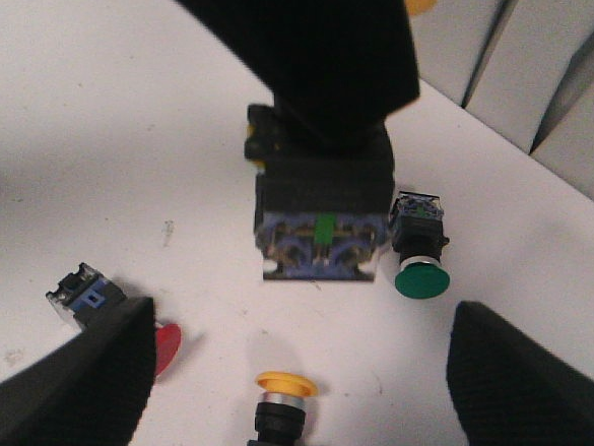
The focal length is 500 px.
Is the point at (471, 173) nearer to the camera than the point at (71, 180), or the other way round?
The point at (71, 180)
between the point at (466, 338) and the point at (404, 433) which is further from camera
The point at (404, 433)
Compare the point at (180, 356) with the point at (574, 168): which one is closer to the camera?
The point at (180, 356)
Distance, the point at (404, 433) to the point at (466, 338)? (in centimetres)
24cm
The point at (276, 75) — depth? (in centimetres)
10cm
